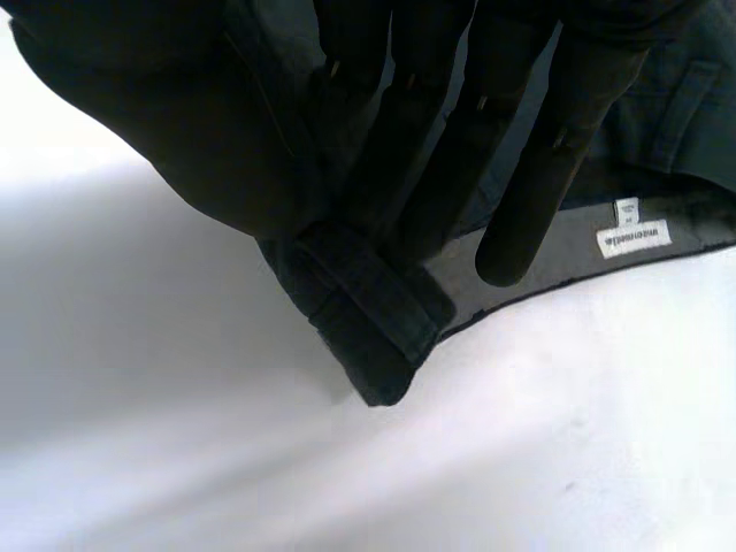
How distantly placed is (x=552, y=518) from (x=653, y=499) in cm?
7.9

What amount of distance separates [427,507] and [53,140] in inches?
8.53

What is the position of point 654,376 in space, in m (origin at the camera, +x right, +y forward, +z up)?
(0.181, 0.279, -0.065)

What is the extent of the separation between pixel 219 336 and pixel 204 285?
0.021 m

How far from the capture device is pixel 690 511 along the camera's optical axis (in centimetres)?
27.3

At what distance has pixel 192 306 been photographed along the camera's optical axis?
0.179m

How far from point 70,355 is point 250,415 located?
0.070 metres

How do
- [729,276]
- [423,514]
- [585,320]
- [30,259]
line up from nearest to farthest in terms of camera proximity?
[30,259] → [423,514] → [585,320] → [729,276]

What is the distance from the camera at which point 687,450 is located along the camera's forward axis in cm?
28.1

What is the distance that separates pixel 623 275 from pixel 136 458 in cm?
28.0

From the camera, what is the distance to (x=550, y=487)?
0.770 ft

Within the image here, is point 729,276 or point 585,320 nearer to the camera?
point 585,320

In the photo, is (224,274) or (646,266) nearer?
(224,274)

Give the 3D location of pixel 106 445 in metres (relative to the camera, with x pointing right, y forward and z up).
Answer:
(-0.096, 0.168, -0.065)

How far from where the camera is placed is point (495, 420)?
22.7cm

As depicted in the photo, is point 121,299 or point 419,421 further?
point 419,421

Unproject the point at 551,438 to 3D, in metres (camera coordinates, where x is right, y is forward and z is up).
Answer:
(0.100, 0.239, -0.088)

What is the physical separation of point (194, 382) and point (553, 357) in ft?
0.606

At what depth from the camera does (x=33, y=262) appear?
0.540 ft

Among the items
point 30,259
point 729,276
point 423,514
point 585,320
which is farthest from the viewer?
point 729,276

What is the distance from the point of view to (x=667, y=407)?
0.279m

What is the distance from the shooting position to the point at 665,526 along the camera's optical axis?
0.863 ft

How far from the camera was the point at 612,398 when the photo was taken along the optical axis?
0.858ft
